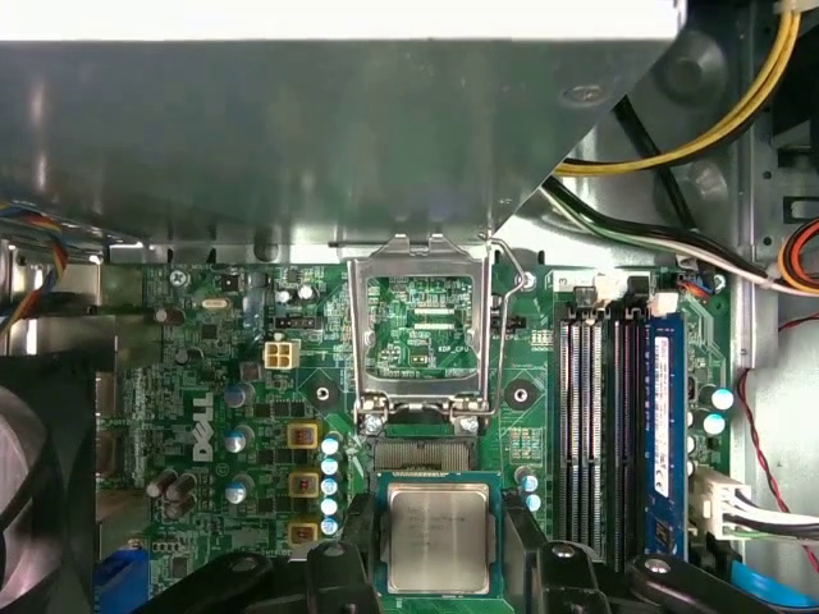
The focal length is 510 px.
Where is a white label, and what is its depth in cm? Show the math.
Position in the image: (660, 342)
Endpoints: (662, 337), (662, 494)
Span in pixels = 494 - 337 = 157 px
Physical span: about 5.3 cm
Depth = focal length * physical span / span in pixels = 510 * 5.3 / 157 = 17.2 cm
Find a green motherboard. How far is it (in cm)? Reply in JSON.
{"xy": [254, 370], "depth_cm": 19.3}
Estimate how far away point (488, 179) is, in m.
0.106
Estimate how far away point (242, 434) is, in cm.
18.7
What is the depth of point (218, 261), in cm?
20.0
